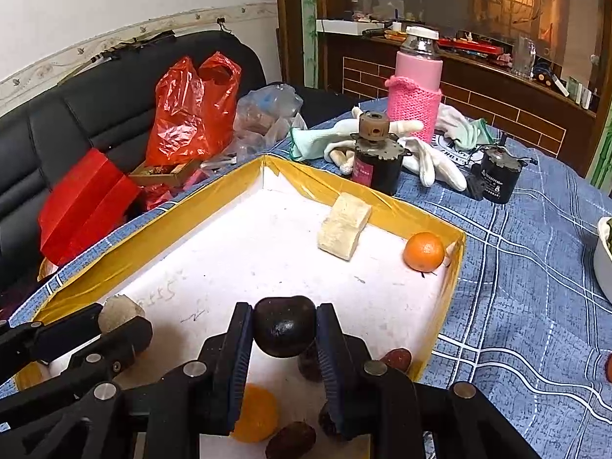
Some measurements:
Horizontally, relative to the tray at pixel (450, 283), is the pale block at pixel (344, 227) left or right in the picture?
Left
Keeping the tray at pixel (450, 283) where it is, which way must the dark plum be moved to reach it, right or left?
Right
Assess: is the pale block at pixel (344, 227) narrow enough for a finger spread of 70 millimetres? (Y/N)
Y
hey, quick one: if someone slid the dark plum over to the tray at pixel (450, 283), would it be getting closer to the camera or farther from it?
Farther
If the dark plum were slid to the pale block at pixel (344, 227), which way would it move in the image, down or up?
Up
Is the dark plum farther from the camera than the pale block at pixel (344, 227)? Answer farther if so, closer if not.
Closer
